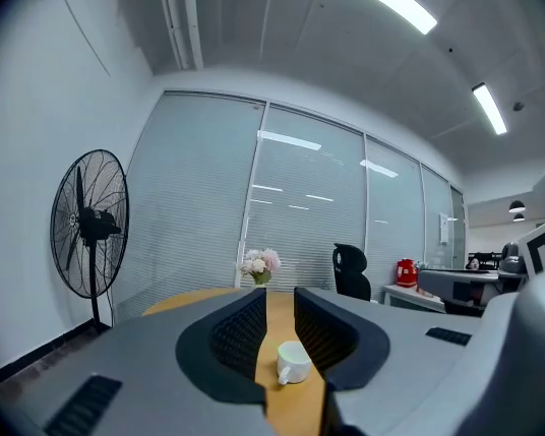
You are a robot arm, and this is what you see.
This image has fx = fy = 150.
<question>If you stretched a string from point [380, 136] straight to point [270, 97], how long would it be?
A. 2.0 m B. 1.4 m C. 1.0 m</question>
<answer>B</answer>
<question>If you stretched a string from point [281, 100] straight to point [425, 220], how long would it be?
A. 2.4 m B. 3.6 m</question>
<answer>A</answer>
<question>If you stretched a string from point [352, 247] straight to point [419, 161], how long would it be?
A. 4.4 m B. 2.1 m</question>
<answer>B</answer>
<question>How far from the camera would you say point [352, 247] is?
A. 0.8 m B. 0.5 m</question>
<answer>A</answer>
<question>How much more remote from the camera is point [425, 220] than point [270, 97]? Roughly is fine.</question>
<answer>0.2 m</answer>
<question>point [281, 100] vs point [419, 161], which is further away
A. point [281, 100] B. point [419, 161]</question>
<answer>B</answer>
<question>How far is point [244, 114] from me, looking through this camera?
A. 1.2 m B. 0.7 m</question>
<answer>A</answer>
<question>i need the depth for point [380, 136]
A. 1.5 m B. 0.7 m C. 0.5 m D. 1.0 m</question>
<answer>A</answer>
